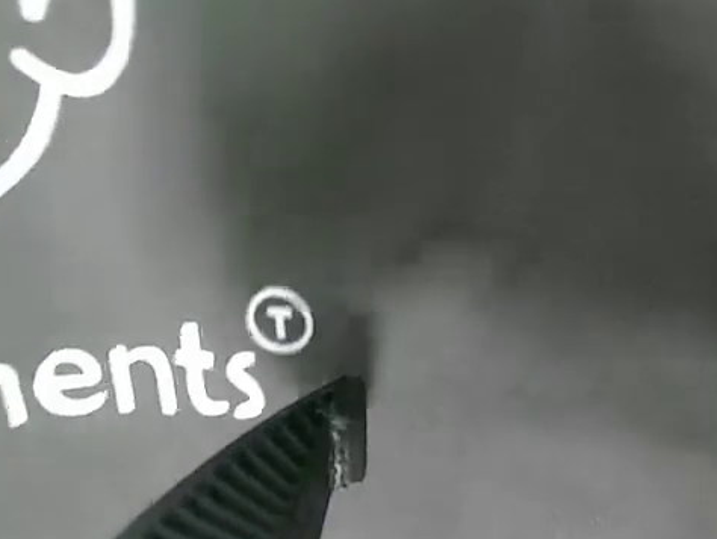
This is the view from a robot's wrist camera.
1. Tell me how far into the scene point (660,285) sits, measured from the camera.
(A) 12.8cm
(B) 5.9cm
A
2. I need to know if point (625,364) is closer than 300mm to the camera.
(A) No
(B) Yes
B
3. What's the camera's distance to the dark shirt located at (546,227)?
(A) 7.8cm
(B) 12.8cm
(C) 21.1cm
B
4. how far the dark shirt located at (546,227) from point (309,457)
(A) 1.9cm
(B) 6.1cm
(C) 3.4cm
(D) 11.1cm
B
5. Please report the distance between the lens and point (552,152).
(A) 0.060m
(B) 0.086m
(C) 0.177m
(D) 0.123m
D
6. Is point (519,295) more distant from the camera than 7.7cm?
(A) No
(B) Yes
B
